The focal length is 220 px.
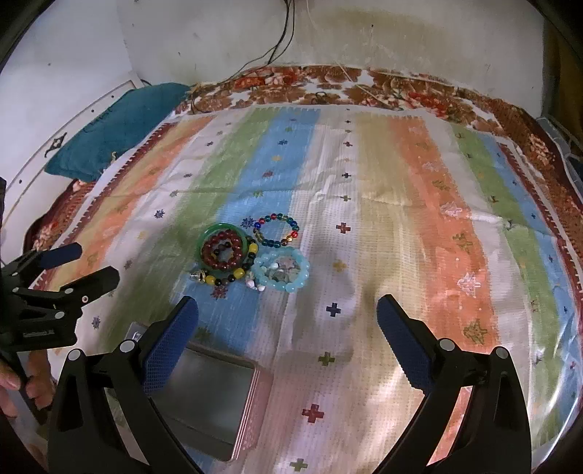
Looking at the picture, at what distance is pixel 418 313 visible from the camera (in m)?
0.219

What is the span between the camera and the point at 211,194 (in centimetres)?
38.8

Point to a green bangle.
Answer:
(200, 244)

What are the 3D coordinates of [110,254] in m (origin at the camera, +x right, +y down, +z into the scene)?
(-0.337, 0.030, 0.319)

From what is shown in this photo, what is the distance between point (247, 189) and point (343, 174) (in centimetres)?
16.9

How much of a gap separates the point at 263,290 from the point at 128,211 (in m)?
0.363

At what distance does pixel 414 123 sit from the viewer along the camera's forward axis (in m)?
0.492

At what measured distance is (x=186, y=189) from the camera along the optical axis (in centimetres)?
40.8

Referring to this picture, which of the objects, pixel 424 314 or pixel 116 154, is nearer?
pixel 424 314

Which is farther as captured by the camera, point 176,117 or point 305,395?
point 176,117

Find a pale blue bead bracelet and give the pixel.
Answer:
(282,271)

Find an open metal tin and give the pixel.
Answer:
(211,397)

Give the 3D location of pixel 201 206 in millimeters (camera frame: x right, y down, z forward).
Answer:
(-159, -57, 372)

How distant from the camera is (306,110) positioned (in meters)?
0.575

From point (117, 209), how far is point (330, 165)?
0.481 meters

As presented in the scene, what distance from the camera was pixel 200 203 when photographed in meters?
0.377

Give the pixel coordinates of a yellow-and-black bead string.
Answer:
[226, 279]

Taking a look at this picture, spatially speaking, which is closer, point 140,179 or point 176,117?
point 140,179

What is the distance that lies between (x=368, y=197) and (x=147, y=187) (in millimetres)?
466

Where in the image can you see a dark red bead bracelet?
(222, 249)

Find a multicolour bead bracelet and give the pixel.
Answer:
[277,229]

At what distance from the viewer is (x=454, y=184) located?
1.122 ft

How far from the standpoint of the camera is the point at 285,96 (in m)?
0.659
